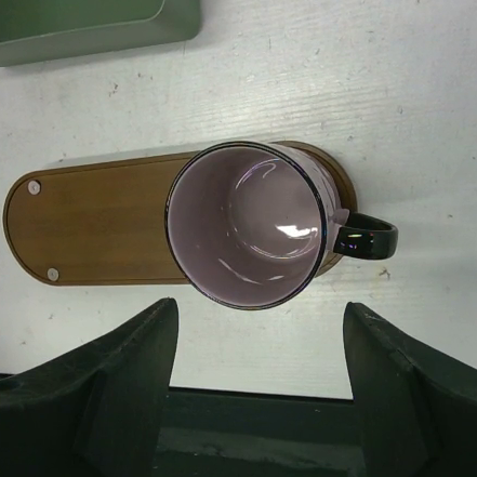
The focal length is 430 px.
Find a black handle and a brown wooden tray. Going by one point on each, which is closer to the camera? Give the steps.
Black handle: pixel (367, 236), depth ≈ 21.5 cm
Brown wooden tray: pixel (92, 225), depth ≈ 34.9 cm
Comparison: 21.5 < 34.9
Closer to the camera: black handle
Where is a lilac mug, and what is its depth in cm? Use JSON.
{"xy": [255, 216], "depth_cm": 30.4}
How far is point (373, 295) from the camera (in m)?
0.324
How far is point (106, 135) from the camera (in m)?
0.358
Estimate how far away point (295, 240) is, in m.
0.301
